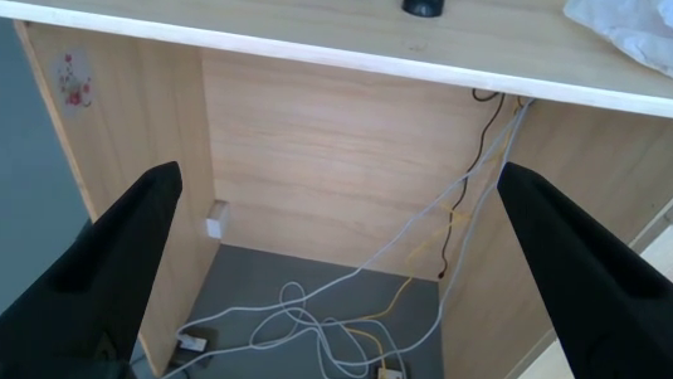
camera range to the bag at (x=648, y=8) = 0.423 m
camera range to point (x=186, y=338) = 1.141 m
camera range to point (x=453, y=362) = 1.118 m
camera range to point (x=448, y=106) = 0.974 m
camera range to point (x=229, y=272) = 1.308 m
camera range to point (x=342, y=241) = 1.307 m
